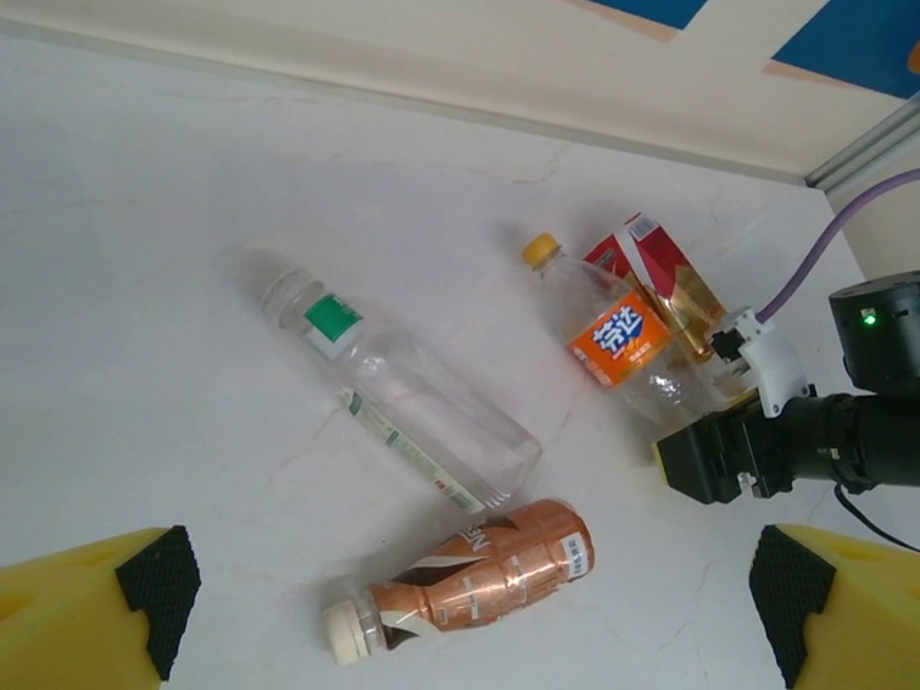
Q1. In the gripper frame, how far must I translate up or down so I'm aligned with the copper-brown bottle at (482, 582) in cm?
A1. 19.2 down

Q2. how far sideways is the copper-brown bottle at (482, 582) from the tool tip
(Unit: cm)
A2. 1.0 to the right

Q3. how far is the orange-labelled bottle at (621, 339) in front of gripper along the direction its pointing
(Unit: cm)
A3. 34.0

Q4. How much distance separates the camera from the copper-brown bottle at (482, 582) in cm?
A4. 32.4

Q5. Say whether the orange-labelled bottle at (621, 339) is left of the gripper. True or false?
A5. false

